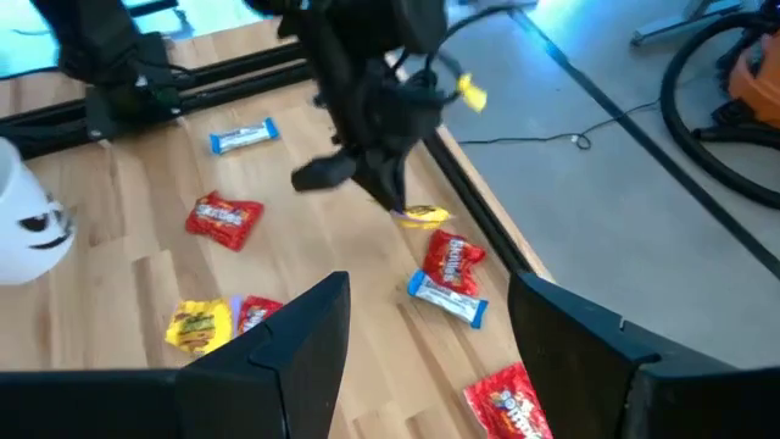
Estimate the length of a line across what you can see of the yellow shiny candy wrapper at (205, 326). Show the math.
Real size ≈ 7.2 cm
Edges: (167, 329), (232, 325)
Size in pixels = √((232 − 167)² + (329 − 325)²) = 65 px
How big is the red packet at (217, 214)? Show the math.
Real size ≈ 7.7 cm
Edges: (195, 205), (250, 228)
Size in pixels = √((250 − 195)² + (228 − 205)²) = 60 px
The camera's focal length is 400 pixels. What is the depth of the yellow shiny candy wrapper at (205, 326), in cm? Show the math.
Depth = focal length × real size / size in pixels = 400 × 7.2 / 65 = 44.3 cm
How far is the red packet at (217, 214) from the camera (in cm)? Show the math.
Depth = focal length × real size / size in pixels = 400 × 7.7 / 60 = 51.3 cm
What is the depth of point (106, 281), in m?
0.46
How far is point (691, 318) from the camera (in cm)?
134.8
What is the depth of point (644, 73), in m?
2.00
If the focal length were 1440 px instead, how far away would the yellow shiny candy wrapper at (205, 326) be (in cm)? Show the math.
Depth = focal length × real size / size in pixels = 1440 × 7.2 / 65 = 159.5 cm
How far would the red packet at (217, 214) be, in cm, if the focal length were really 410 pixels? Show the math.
Depth = focal length × real size / size in pixels = 410 × 7.7 / 60 = 52.6 cm
